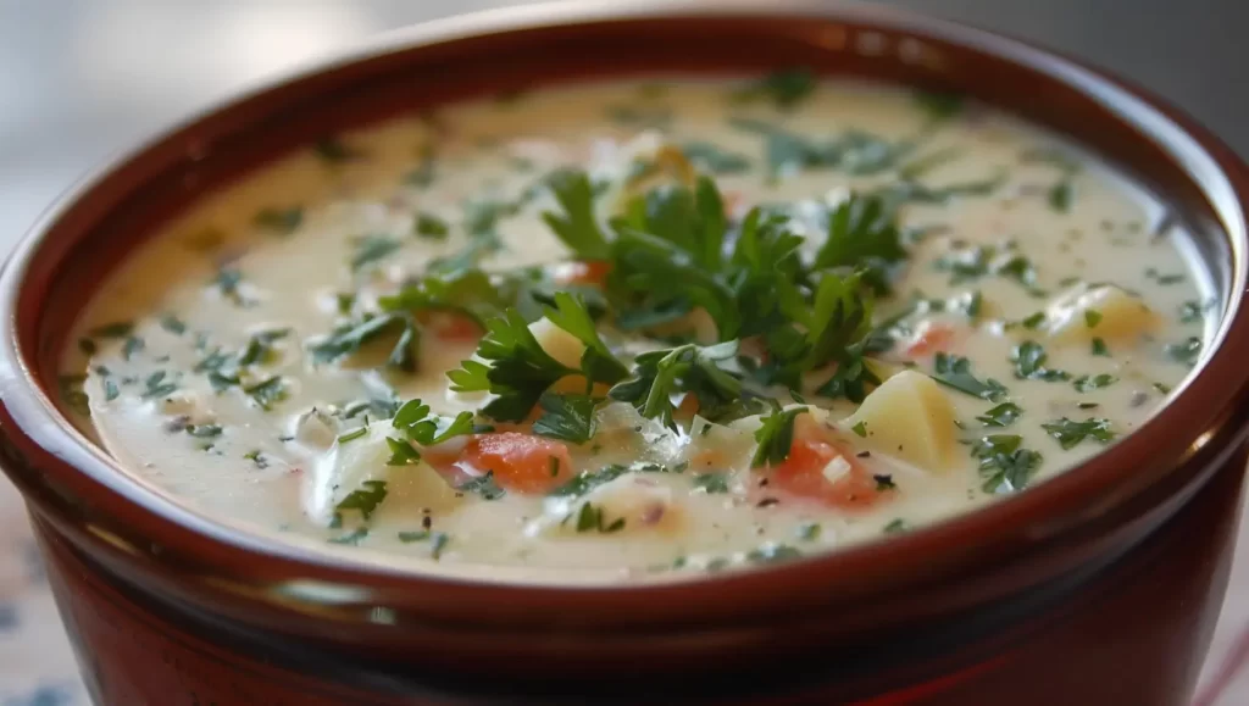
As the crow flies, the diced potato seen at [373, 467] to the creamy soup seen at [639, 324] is 40mm.
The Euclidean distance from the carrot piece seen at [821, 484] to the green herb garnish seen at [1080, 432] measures 27mm.
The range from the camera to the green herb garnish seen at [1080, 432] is 217mm.
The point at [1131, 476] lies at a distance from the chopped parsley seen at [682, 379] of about 51mm.
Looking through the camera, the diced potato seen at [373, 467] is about 213mm away.
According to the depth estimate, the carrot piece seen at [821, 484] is 210mm from the camera.
